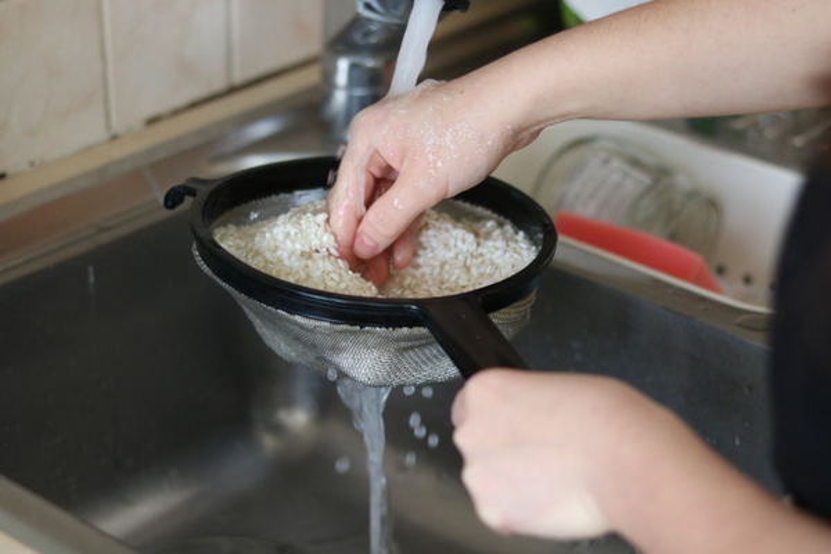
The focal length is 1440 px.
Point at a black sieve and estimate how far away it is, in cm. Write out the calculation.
Position in the image: (362, 317)
Endpoints: (165, 204), (520, 328)
Apparent size = sqrt((520 - 165)**2 + (328 - 204)**2) = 376 px
Actual size ~ 19.5 cm
Distance = focal length * actual size / apparent size = 1440 * 19.5 / 376 = 74.7 cm
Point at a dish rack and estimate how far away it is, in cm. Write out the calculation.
Position in the image: (712, 176)
Endpoints: (540, 135), (781, 237)
Apparent size = sqrt((781 - 540)**2 + (237 - 135)**2) = 262 px
Actual size ~ 20.2 cm
Distance = focal length * actual size / apparent size = 1440 * 20.2 / 262 = 111.0 cm
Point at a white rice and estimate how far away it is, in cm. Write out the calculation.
Position in the image: (424, 274)
Endpoints: (216, 238), (532, 258)
Apparent size = sqrt((532 - 216)**2 + (258 - 238)**2) = 317 px
Actual size ~ 17.7 cm
Distance = focal length * actual size / apparent size = 1440 * 17.7 / 317 = 80.4 cm
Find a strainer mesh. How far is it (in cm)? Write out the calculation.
Position in the image: (362, 342)
Endpoints: (198, 265), (511, 337)
Apparent size = sqrt((511 - 198)**2 + (337 - 265)**2) = 321 px
Actual size ~ 17.2 cm
Distance = focal length * actual size / apparent size = 1440 * 17.2 / 321 = 77.2 cm
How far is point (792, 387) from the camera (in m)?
0.557
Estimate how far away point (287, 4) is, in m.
1.073
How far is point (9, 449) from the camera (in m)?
0.846
